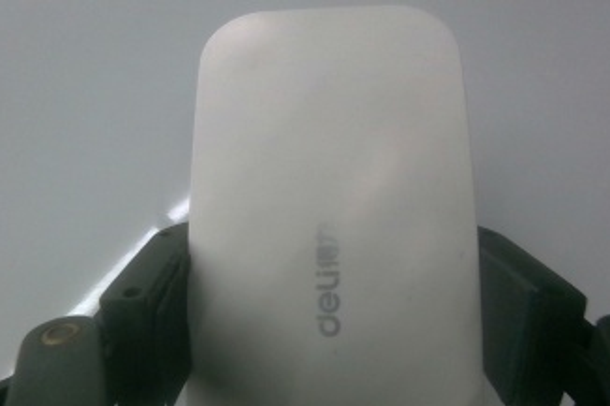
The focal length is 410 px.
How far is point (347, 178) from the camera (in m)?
0.09
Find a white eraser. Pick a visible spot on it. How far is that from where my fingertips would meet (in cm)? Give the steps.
Where the fingertips would meet: at (319, 251), depth ~ 11.4 cm
White eraser: at (335, 294), depth ~ 8.6 cm
Forward = object depth - fingertip depth = 8.6 - 11.4 = -2.8 cm
Right of the fingertips ~ 0.1 cm
Down from the fingertips ~ 0.7 cm
Total distance = sqrt(forward**2 + right**2 + down**2) = sqrt((-2.8)**2 + 0.1**2 + 0.7**2) = 2.9 cm
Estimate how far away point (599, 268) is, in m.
0.18
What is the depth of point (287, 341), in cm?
8.5
